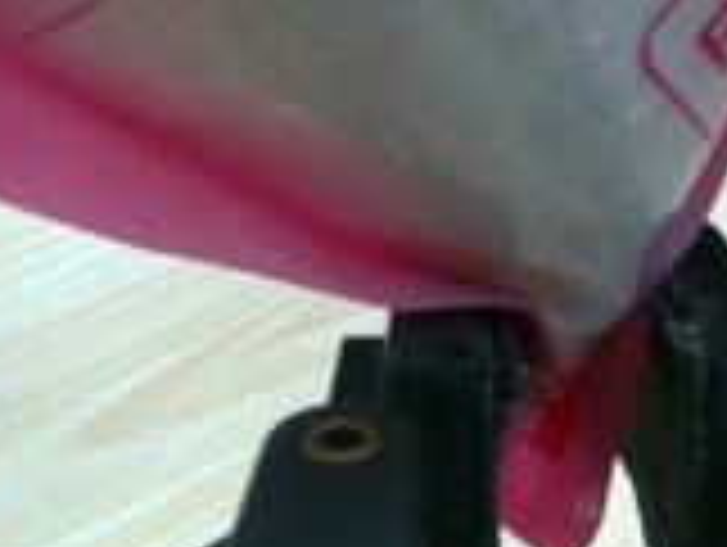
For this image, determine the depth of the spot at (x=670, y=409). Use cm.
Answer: Around 7.8cm.
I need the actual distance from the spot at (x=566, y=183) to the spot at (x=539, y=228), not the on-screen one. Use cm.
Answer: I get 0.5cm.
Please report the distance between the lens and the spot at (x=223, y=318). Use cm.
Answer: I'd say 22.9cm.
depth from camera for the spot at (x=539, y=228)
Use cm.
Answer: Somewhere near 7.7cm.
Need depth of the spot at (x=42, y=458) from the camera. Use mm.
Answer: The depth is 195mm.
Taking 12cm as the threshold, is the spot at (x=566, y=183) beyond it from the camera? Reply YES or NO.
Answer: NO
